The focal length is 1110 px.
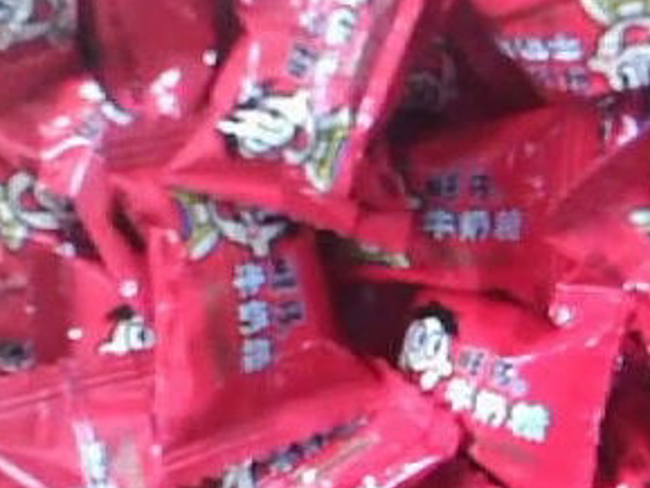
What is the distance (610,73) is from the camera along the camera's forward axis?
0.407 ft

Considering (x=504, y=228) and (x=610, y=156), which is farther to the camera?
(x=504, y=228)

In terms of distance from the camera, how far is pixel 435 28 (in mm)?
132

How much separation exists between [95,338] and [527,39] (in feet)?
0.221

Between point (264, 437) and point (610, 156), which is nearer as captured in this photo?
point (610, 156)

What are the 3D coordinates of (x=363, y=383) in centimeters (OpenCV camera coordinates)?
(0.5, 1.8, 14.4)

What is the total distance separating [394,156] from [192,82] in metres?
0.026

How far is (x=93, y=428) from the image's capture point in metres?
0.143

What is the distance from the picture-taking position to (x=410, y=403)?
0.143 m

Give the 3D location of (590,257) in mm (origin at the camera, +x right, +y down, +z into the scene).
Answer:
(29, 1, 120)

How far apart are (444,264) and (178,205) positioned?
34 mm

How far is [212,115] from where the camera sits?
5.20 inches

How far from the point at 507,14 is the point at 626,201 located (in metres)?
0.027

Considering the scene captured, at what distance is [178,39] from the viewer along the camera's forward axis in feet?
0.445

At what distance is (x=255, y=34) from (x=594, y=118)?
0.144 ft

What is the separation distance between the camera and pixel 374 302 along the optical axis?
14.8 centimetres

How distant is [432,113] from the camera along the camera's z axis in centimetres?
14.8

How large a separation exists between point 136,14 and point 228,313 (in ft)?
0.120

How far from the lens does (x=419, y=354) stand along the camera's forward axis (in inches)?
5.71

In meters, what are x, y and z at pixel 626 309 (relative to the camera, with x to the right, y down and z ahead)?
(0.036, 0.008, 0.132)
